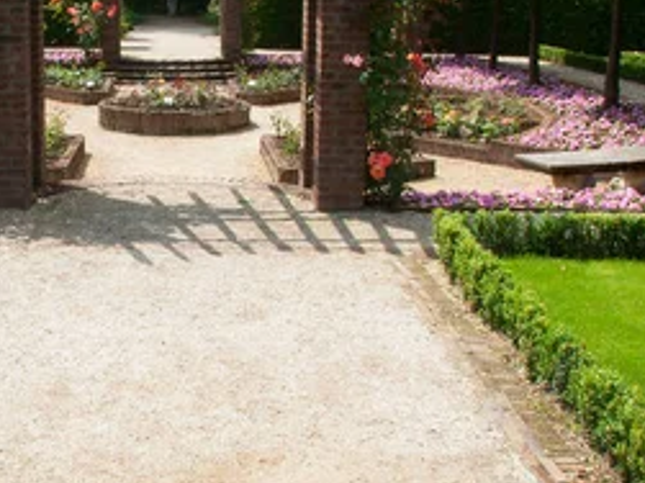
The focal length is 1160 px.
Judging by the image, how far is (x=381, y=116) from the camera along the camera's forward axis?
36.6 feet

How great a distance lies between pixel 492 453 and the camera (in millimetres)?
6082

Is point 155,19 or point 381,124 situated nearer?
point 381,124

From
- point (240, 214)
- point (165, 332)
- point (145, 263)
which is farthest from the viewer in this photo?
point (240, 214)

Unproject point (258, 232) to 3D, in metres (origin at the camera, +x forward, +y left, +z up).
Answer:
(10.41, 0.58, 0.08)

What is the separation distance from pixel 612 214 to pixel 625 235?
0.41 m

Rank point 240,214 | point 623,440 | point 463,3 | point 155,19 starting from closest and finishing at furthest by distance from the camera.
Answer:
1. point 623,440
2. point 240,214
3. point 463,3
4. point 155,19

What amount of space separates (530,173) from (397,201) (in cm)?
381

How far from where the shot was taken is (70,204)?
11.2m

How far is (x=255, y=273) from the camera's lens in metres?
9.08

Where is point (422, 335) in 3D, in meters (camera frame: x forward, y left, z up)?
(7.81, -0.65, -0.61)

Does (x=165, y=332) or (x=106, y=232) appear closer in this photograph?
(x=165, y=332)

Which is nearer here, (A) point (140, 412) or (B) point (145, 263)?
(A) point (140, 412)

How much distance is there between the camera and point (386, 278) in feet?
29.8

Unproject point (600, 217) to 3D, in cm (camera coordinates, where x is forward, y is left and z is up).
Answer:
(994, -226, 21)

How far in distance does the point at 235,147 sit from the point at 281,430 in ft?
32.2

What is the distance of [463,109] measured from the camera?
17729mm

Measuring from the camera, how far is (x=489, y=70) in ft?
76.0

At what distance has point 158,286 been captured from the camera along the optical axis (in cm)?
862

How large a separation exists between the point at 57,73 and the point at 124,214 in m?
10.4

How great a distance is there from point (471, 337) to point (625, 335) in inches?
37.7

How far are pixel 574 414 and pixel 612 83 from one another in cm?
1223

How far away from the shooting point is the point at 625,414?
230 inches
